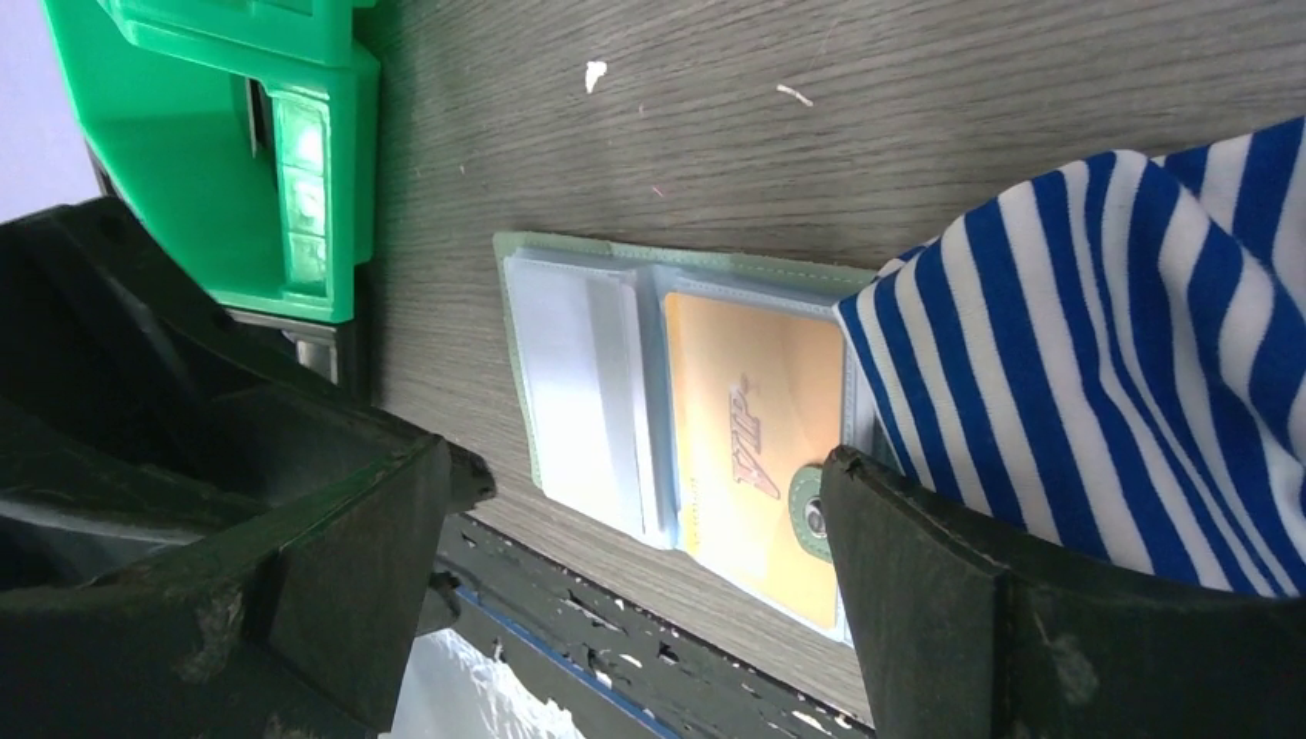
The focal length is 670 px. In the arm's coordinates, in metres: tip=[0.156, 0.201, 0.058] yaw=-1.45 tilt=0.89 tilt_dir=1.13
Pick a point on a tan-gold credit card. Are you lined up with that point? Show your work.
Tan-gold credit card: pixel (755, 357)
Where the gripper would land if lowered vertically: (734, 405)
Offset right in the image ≈ 0.006 m
Offset up in the image ≈ 0.015 m
Image right, in the arm's axes = (cos(yaw), sin(yaw)) = (cos(-1.45), sin(-1.45)) = (0.121, -0.993)
Image up, in the arm's axes = (-sin(yaw), cos(yaw)) = (0.993, 0.121)
Move = offset right · image right + offset up · image up = 0.006 · (0.121, -0.993) + 0.015 · (0.993, 0.121) = (0.016, -0.004) m
Goal = tip + move = (0.156, 0.201) + (0.016, -0.004) = (0.172, 0.197) m
Length of the move = √(0.016² + (-0.004)²) = 0.016 m
Lined up (within 0.02 m)? 0.016 < 0.02, so yes
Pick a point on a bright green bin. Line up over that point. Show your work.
Bright green bin: pixel (256, 216)
Where the gripper would land if lowered vertically: (734, 405)
Offset right in the image ≈ -0.265 m
Offset up in the image ≈ 0.015 m
Image right, in the arm's axes = (cos(yaw), sin(yaw)) = (cos(-1.45), sin(-1.45)) = (0.121, -0.993)
Image up, in the arm's axes = (-sin(yaw), cos(yaw)) = (0.993, 0.121)
Move = offset right · image right + offset up · image up = -0.265 · (0.121, -0.993) + 0.015 · (0.993, 0.121) = (-0.017, 0.265) m
Goal = tip + move = (0.156, 0.201) + (-0.017, 0.265) = (0.139, 0.466) m
Length of the move = √((-0.017)² + 0.265²) = 0.266 m
Lined up before the move (within 0.02 m)? 0.266 ≥ 0.02, so no
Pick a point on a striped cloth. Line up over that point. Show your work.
Striped cloth: pixel (1077, 337)
Where the gripper would land if lowered vertically: (734, 405)
Offset right in the image ≈ 0.074 m
Offset up in the image ≈ 0.045 m
Image right, in the arm's axes = (cos(yaw), sin(yaw)) = (cos(-1.45), sin(-1.45)) = (0.121, -0.993)
Image up, in the arm's axes = (-sin(yaw), cos(yaw)) = (0.993, 0.121)
Move = offset right · image right + offset up · image up = 0.074 · (0.121, -0.993) + 0.045 · (0.993, 0.121) = (0.054, -0.068) m
Goal = tip + move = (0.156, 0.201) + (0.054, -0.068) = (0.210, 0.133) m
Length of the move = √(0.054² + (-0.068)²) = 0.087 m
Lined up before the move (within 0.02 m)? 0.087 ≥ 0.02, so no
